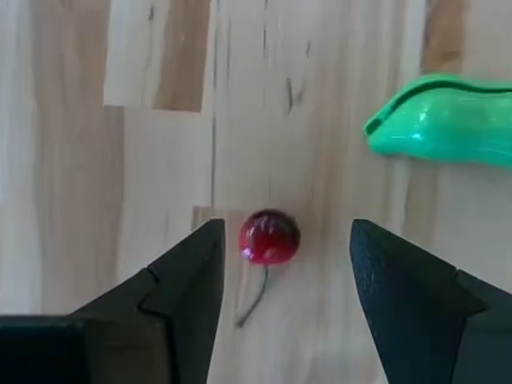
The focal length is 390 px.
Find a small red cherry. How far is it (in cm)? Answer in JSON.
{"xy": [269, 237], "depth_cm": 15.2}
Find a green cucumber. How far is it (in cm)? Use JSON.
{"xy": [504, 139], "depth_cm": 13.2}
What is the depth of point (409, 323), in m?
0.07
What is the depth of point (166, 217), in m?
0.17
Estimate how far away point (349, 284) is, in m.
0.17
